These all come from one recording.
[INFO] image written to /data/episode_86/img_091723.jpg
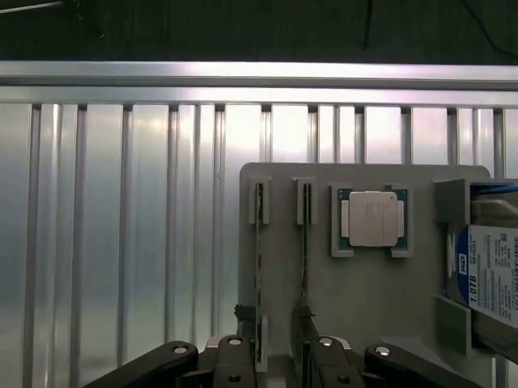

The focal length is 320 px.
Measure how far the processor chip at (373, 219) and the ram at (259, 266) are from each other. approximately 0.096 m
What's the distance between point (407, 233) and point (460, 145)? approximately 0.095 m
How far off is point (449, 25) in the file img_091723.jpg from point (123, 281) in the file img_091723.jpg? approximately 1.359 m
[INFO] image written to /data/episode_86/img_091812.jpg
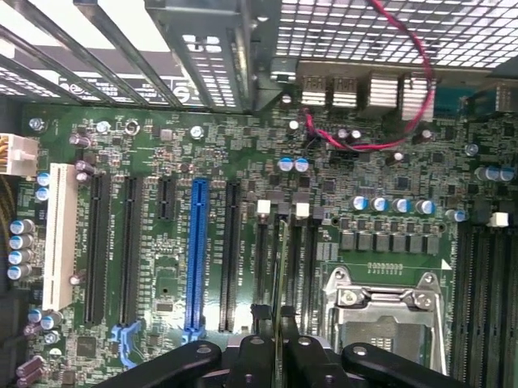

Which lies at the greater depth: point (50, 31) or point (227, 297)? point (227, 297)
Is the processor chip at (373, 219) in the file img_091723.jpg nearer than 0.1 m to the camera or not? nope
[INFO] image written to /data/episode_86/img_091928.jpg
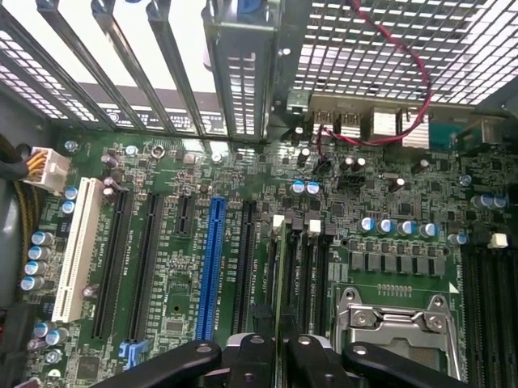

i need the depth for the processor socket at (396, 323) approximately 0.191 m
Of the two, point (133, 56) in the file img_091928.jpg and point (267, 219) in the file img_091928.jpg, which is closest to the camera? point (133, 56) in the file img_091928.jpg
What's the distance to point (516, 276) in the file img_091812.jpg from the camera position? approximately 0.196 m
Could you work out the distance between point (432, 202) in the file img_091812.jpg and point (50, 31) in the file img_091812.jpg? approximately 0.204 m
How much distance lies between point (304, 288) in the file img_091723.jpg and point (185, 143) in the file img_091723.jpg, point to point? approximately 0.157 m
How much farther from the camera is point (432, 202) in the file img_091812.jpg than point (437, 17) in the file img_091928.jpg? 0.063 m
